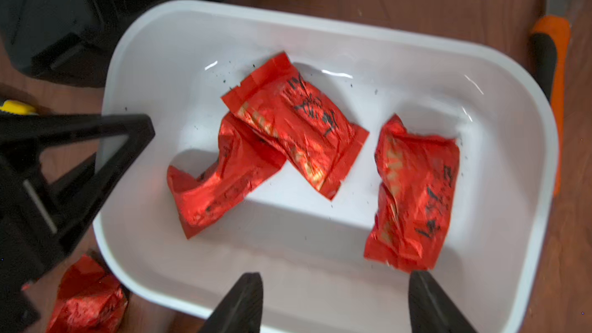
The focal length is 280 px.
> I'm curious how wide the red packet located at 415,161 is. (Unit: centimetres) No need to be exact.
Around 5 centimeters.
> i need the depth for the white storage box
(Unit: centimetres) No need to be exact.
Around 19 centimeters.
> What depth does the camera see the red packet located at 415,161 at (centimetres)? No need to be exact.
Around 19 centimeters.
> distance the white storage box located at 457,90 and the red packet located at 415,161
(Unit: centimetres) No need to be exact.
Around 5 centimeters.
